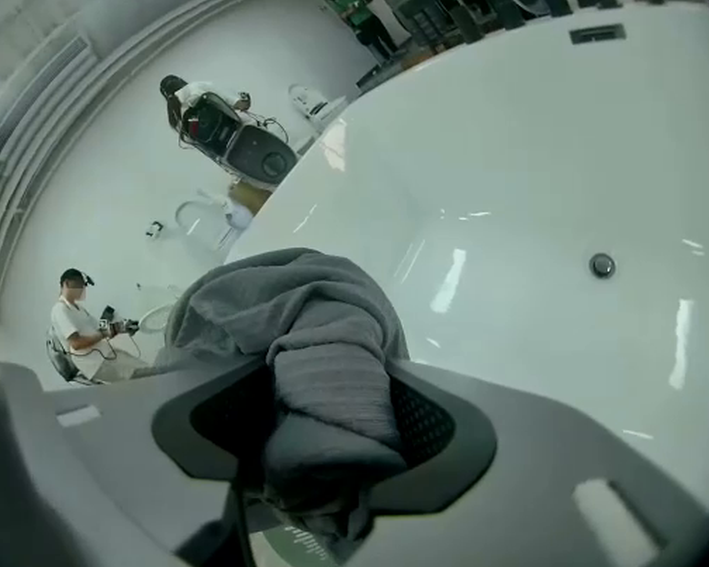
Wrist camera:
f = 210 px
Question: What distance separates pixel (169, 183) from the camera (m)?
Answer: roughly 1.5 meters

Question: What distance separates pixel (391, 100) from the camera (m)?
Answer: roughly 0.5 meters

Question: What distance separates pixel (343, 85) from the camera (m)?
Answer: roughly 2.4 meters

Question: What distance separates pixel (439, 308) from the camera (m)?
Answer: roughly 0.6 meters

